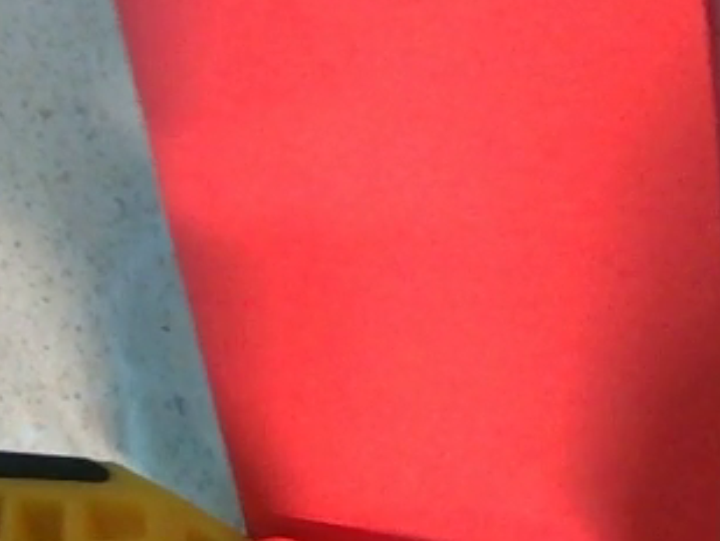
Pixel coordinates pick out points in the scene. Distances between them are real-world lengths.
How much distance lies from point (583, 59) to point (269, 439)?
9.0 centimetres

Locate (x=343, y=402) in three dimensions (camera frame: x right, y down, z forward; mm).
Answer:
(-2, 20, 137)

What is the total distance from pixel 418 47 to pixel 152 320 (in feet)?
0.366

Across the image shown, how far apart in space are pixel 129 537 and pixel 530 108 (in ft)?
0.361

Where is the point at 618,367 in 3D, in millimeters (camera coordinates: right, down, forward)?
(27, 10, 94)

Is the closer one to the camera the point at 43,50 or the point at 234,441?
the point at 234,441

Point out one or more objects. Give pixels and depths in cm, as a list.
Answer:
- paper (455,183): 10.9 cm

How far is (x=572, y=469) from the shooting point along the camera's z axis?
0.102 m

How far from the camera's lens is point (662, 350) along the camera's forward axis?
0.294 ft

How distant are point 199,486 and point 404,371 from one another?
0.085m

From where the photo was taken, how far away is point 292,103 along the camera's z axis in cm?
13.2

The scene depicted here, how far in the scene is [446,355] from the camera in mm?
116

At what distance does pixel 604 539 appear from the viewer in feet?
0.325

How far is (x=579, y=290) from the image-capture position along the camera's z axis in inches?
3.82

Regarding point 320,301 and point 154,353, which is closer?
point 320,301

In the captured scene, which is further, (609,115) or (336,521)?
(336,521)

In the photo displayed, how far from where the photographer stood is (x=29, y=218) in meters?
0.263

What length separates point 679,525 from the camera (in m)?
0.091
